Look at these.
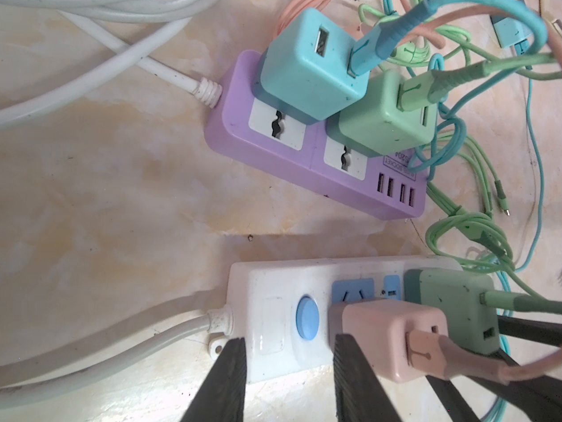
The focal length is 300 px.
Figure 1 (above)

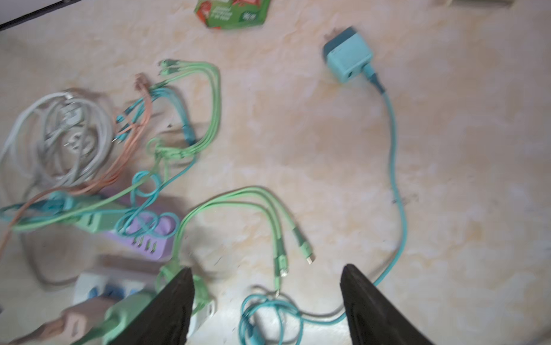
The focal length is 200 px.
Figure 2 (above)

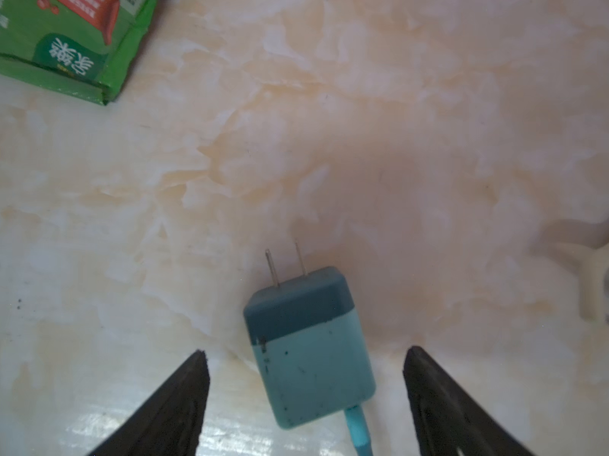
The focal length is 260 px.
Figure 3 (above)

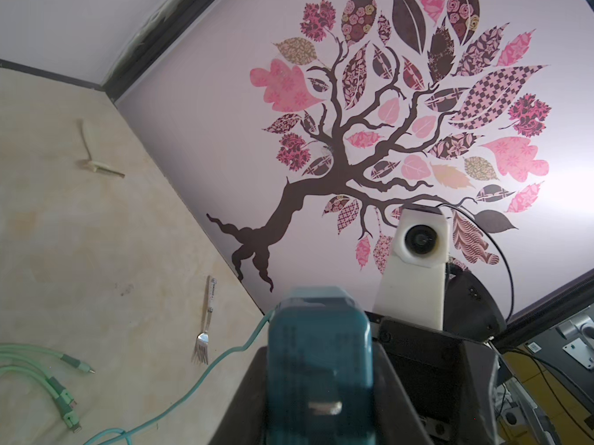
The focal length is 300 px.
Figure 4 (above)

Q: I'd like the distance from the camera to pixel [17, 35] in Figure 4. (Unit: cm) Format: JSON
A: {"answer_cm": 52.6}
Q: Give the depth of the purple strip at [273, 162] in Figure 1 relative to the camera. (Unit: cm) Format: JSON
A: {"answer_cm": 17.0}
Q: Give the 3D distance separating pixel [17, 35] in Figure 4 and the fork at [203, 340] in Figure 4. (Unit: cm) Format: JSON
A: {"answer_cm": 59.7}
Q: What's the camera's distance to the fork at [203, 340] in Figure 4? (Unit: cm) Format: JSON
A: {"answer_cm": 54.1}
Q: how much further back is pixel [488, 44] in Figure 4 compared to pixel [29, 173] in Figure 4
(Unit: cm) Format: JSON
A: {"answer_cm": 13.6}
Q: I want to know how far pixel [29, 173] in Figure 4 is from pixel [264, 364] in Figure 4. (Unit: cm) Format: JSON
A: {"answer_cm": 52.8}
